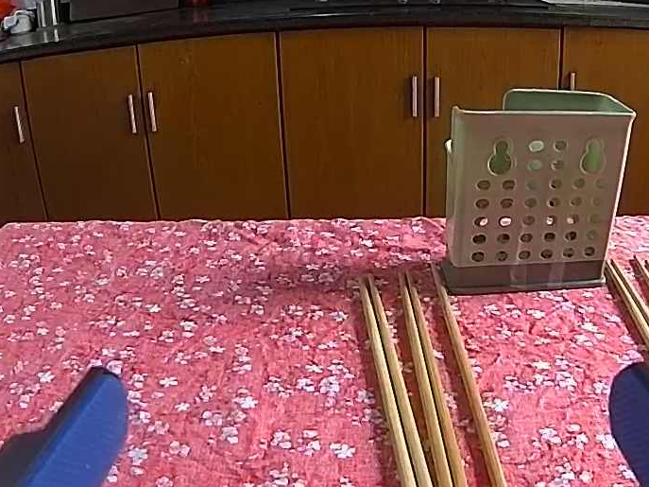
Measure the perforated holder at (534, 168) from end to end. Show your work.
True span: about 15.5 cm
Edges: (534, 289), (543, 90)
Span in pixels = sqrt((543 - 534)^2 + (289 - 90)^2) = 199 px
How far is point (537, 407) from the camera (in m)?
0.314
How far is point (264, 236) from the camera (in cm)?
52.9
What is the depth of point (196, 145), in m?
1.519
